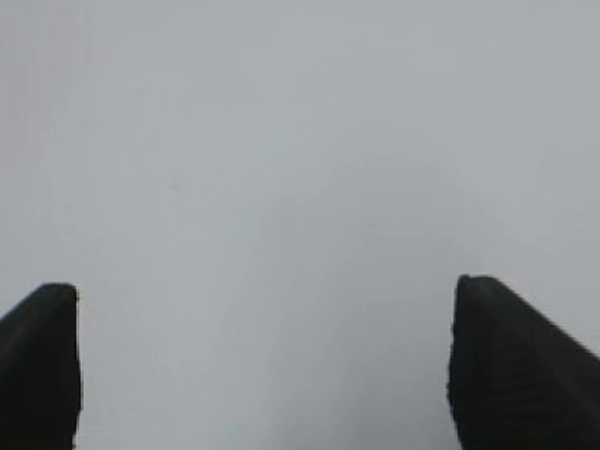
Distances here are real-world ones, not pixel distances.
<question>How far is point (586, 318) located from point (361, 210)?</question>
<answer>13.1 cm</answer>
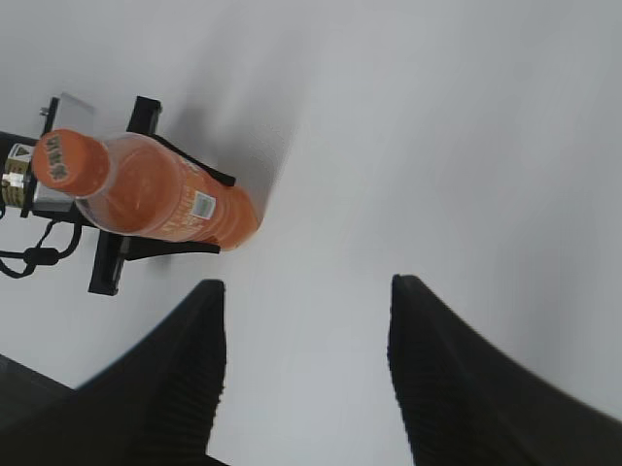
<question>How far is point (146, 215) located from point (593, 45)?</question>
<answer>39.8 cm</answer>
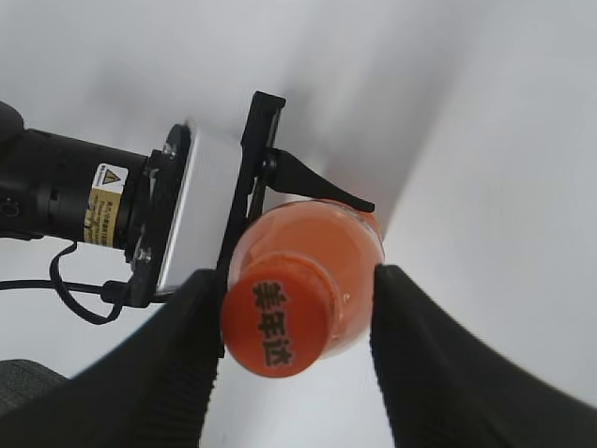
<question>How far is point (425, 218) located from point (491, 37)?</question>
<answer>13.7 cm</answer>
